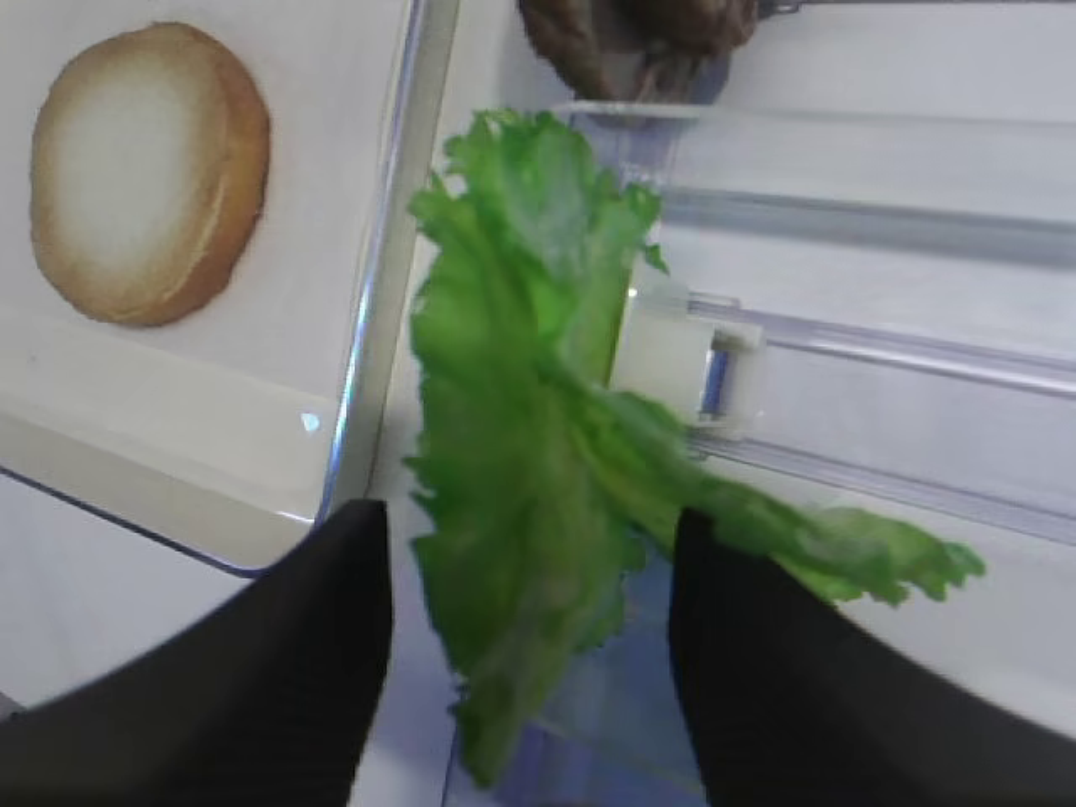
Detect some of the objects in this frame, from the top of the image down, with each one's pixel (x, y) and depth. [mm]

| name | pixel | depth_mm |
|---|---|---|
| bread bun | [152, 147] | 252 |
| clear plastic container | [908, 284] | 170 |
| white tray | [216, 434] | 260 |
| clear plastic container | [614, 733] | 197 |

